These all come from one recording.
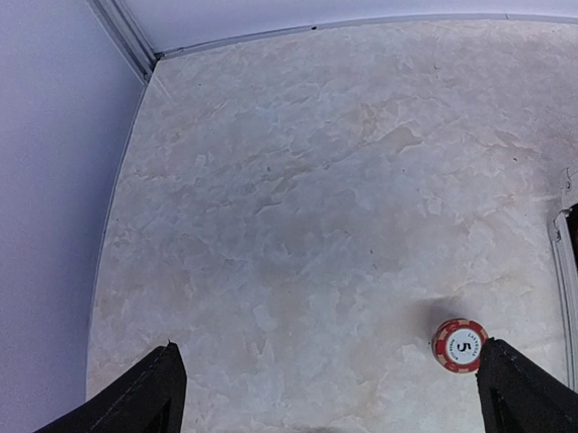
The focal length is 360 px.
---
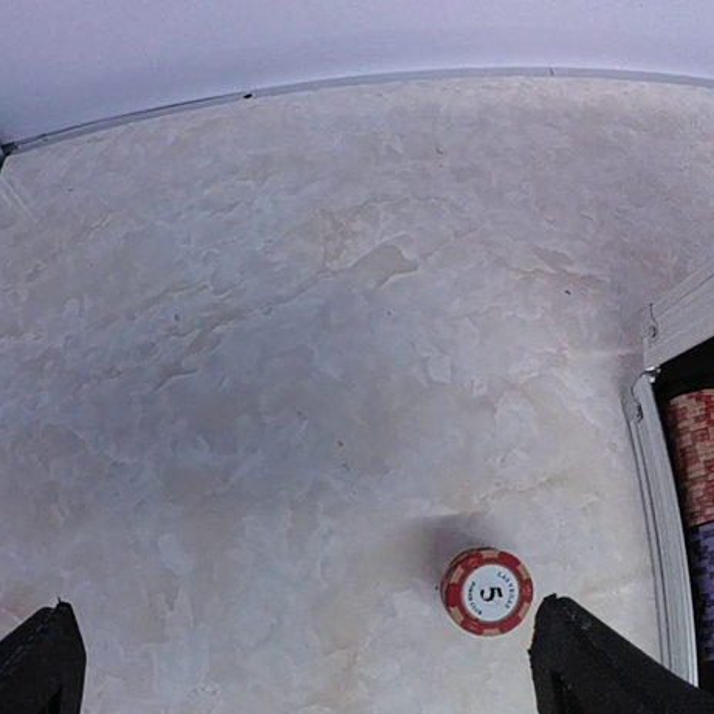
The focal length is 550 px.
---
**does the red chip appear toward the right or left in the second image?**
right

